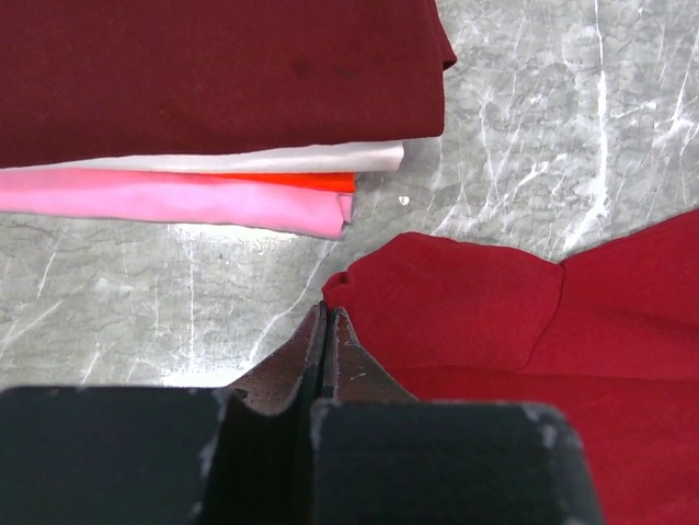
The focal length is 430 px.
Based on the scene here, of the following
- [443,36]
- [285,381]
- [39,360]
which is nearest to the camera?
[285,381]

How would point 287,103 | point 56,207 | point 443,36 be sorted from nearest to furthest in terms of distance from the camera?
point 287,103 < point 443,36 < point 56,207

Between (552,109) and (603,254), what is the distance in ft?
0.36

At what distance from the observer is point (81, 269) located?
0.27m

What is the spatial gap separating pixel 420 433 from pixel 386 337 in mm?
257

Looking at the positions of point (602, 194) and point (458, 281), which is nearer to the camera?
point (458, 281)

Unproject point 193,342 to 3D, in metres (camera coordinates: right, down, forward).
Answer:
(-0.103, 0.053, 0.281)

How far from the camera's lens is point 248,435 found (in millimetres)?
45

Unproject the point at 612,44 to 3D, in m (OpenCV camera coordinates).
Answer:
(0.190, -0.157, 0.308)

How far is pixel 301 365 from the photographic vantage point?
3.59 inches

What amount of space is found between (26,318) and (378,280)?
0.744 feet

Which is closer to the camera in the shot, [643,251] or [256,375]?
[256,375]

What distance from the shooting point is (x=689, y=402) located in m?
0.31

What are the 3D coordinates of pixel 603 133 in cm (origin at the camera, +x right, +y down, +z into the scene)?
(18.4, -9.4, 30.9)

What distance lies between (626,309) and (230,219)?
0.28 meters

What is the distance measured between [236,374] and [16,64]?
0.20 m

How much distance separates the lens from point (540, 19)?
301 millimetres

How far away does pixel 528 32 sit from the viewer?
30.1 centimetres

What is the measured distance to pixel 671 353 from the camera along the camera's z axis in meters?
0.30

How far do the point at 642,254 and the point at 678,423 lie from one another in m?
0.13

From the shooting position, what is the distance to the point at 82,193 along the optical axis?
0.806 ft

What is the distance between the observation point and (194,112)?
0.18 m

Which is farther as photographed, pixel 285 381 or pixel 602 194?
pixel 602 194
